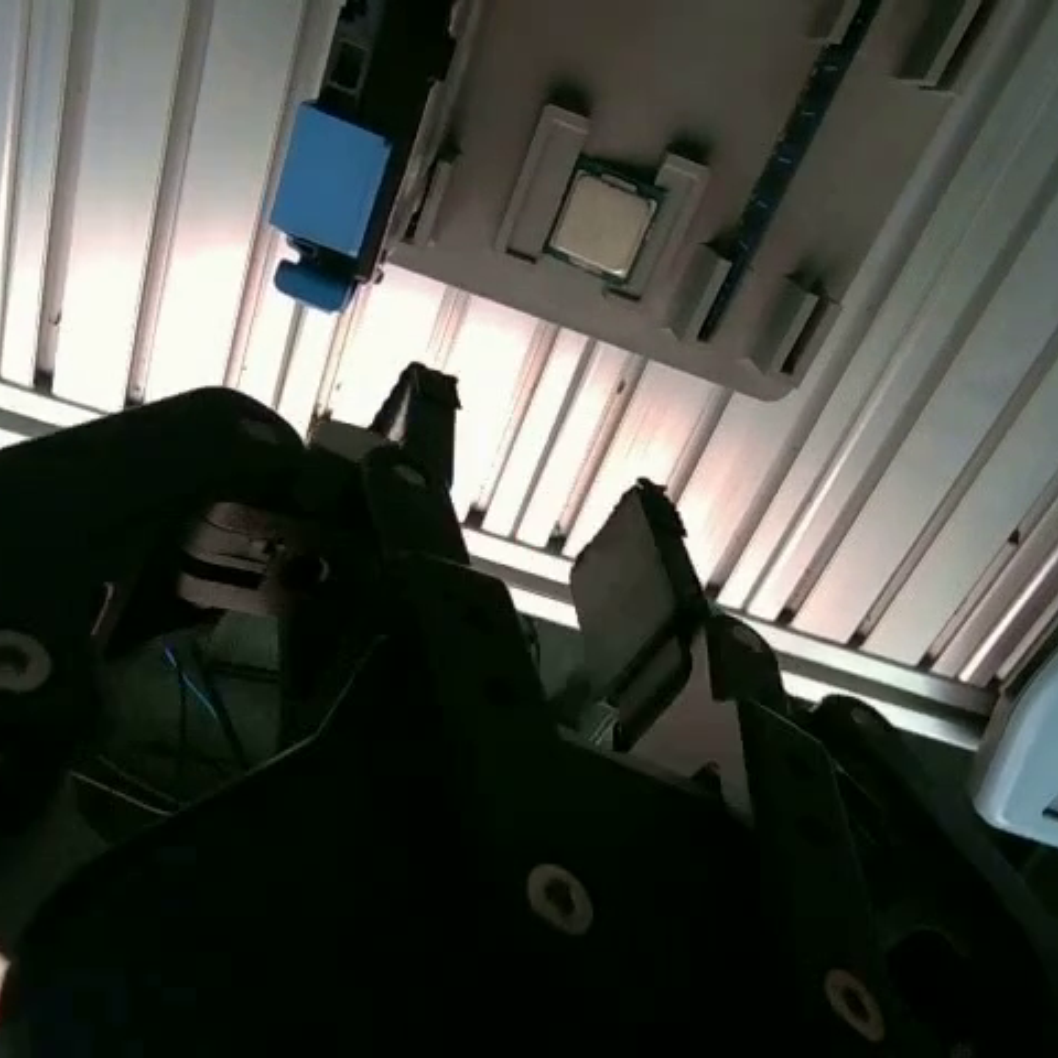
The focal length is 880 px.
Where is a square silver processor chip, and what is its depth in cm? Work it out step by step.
Position in the image: (602, 221)
Edges: (585, 268), (619, 182)
Span in pixels = √((619 - 585)² + (268 - 182)²) = 92 px
Real span ≈ 3.3 cm
Distance = focal length × real span / span in pixels = 880 × 3.3 / 92 = 31.6 cm
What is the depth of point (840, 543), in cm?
40.7
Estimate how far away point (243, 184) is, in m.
0.340
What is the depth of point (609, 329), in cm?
35.4
